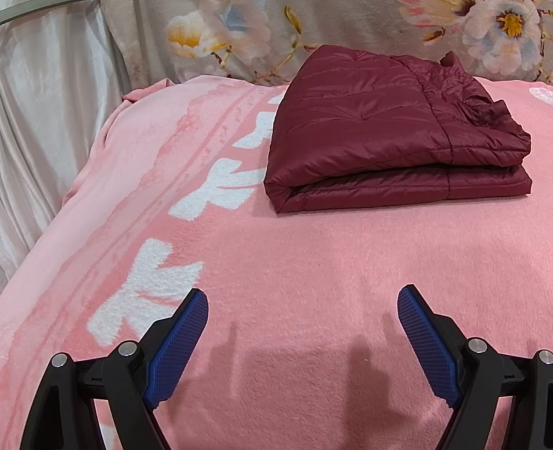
Looking through the camera, the spot at (507, 352) is about 9.5 centimeters away.
Measured in 3D, the distance from the spot at (425, 206) to the spot at (228, 165) is 24.1 centimeters.
Between the spot at (338, 363) and the spot at (425, 206), the one that comes first in depth is the spot at (338, 363).
The spot at (513, 121) sits 16.5 centimeters from the camera.
In the depth comparison of the spot at (228, 165) and the spot at (494, 382), the closer one is the spot at (494, 382).
The depth at the spot at (395, 118) is 20.5 centimeters.
